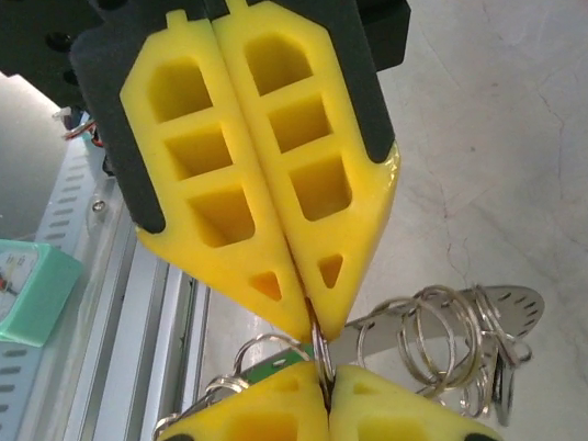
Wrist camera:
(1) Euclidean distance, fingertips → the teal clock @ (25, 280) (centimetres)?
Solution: around 25.4 centimetres
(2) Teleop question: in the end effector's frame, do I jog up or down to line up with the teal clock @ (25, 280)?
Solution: down
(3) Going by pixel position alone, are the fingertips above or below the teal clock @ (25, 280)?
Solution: below
